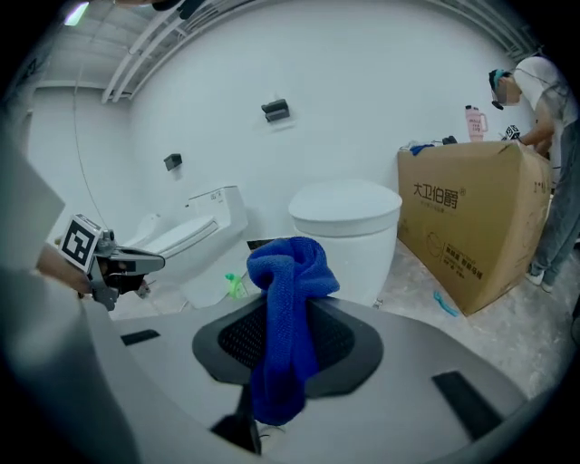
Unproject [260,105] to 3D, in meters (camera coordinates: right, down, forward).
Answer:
(-0.231, -0.932, 0.805)

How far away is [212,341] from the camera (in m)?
0.041

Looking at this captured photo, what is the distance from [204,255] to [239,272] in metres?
0.344

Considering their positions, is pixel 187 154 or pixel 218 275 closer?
pixel 218 275

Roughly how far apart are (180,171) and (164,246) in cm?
112.5

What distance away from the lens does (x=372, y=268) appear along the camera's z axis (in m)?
0.316

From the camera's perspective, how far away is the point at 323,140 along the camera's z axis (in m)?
0.847

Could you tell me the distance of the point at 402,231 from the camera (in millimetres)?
890

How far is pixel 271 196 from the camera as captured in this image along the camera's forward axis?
1077mm

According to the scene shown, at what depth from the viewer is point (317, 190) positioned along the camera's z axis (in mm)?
626

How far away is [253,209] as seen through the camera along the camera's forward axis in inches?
45.39

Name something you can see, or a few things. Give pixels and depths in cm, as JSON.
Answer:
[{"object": "cloth", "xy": [287, 317], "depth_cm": 7.8}]

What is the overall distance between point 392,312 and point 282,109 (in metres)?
1.317

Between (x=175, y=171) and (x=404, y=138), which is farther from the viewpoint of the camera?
(x=175, y=171)

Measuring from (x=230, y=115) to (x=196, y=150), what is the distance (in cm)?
46.3

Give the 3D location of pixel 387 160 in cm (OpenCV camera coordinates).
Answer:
(69.2, -49.9, 81.0)

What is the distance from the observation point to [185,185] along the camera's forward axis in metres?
1.178

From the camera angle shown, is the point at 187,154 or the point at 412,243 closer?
the point at 412,243
